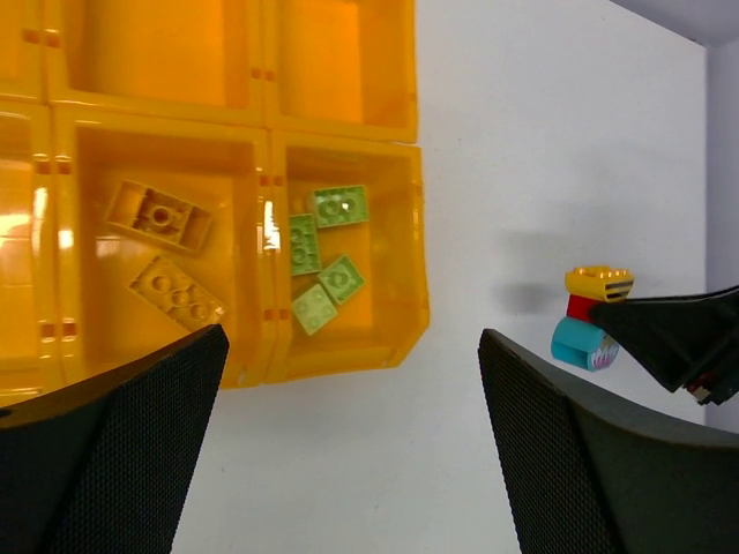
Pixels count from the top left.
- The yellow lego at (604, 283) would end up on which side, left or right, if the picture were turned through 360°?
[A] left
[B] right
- B
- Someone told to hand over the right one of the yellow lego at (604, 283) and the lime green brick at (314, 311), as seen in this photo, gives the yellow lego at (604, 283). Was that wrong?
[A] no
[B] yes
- A
